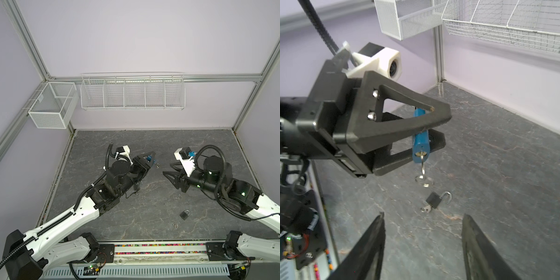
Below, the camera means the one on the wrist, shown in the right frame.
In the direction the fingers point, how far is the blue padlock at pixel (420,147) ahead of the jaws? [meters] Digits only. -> 0.052
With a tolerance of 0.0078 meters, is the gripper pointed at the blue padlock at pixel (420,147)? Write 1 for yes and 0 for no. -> 0
